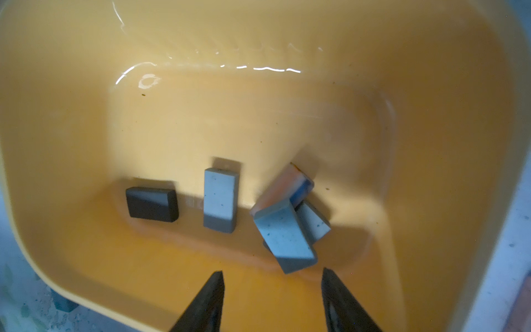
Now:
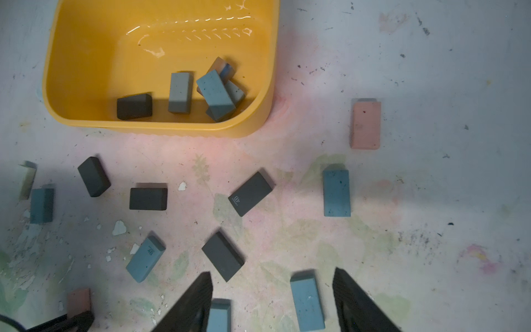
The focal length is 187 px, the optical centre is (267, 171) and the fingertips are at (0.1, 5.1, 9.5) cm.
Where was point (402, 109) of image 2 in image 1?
out of view
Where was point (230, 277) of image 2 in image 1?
out of view
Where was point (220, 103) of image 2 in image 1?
[294, 256]
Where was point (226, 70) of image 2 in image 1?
[301, 192]
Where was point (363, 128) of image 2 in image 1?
out of view
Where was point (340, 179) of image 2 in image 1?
out of view
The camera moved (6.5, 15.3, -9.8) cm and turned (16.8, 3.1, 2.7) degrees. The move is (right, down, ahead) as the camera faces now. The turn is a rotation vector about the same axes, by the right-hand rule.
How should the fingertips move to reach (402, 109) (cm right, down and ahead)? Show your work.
Same point in image 1: out of view, so can't triangulate
Depth by eye ≈ 19.3 cm
Right of the camera ≈ 14.0 cm
Down from the camera ≈ -6.0 cm
From the fingertips = (right, down, depth) - fingertips = (14.0, -6.0, 19.3) - (0.1, 5.1, 9.5) = (13.9, -11.1, 9.8) cm
If I closed now, would that point be between the fingertips? no
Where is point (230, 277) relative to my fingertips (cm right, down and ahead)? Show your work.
Same point in image 1: out of view, so can't triangulate
Depth by eye ≈ 19.9 cm
Right of the camera ≈ -3.9 cm
Down from the camera ≈ 10.6 cm
From the fingertips = (right, down, depth) - fingertips = (-3.9, 10.6, 19.9) - (0.1, 5.1, 9.5) = (-4.0, 5.5, 10.4) cm
If I closed now, would that point be between the fingertips? no
